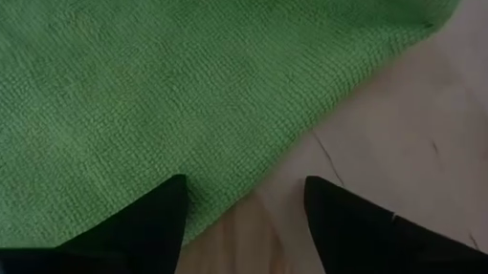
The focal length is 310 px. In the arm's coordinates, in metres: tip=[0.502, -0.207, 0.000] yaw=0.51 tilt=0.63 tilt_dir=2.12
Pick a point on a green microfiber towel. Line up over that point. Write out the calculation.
Green microfiber towel: pixel (113, 75)
Spot straight below the gripper: (252, 193)
Gap right in the picture ≈ -0.054 m
Gap up in the picture ≈ 0.045 m
Picture right, in the arm's axes = (cos(yaw), sin(yaw)) = (cos(0.51), sin(0.51)) = (0.873, 0.488)
Picture up, in the arm's axes = (-sin(yaw), cos(yaw)) = (-0.488, 0.873)
Move = gap right × picture right + gap up × picture up = -0.054 × (0.873, 0.488) + 0.045 × (-0.488, 0.873) = (-0.069, 0.013) m
Goal = tip + move = (0.502, -0.207) + (-0.069, 0.013) = (0.433, -0.194) m
Length of the move = √((-0.069)² + 0.013²) = 0.070 m
Lined up to begin with (within 0.02 m)? 0.070 ≥ 0.02, so no
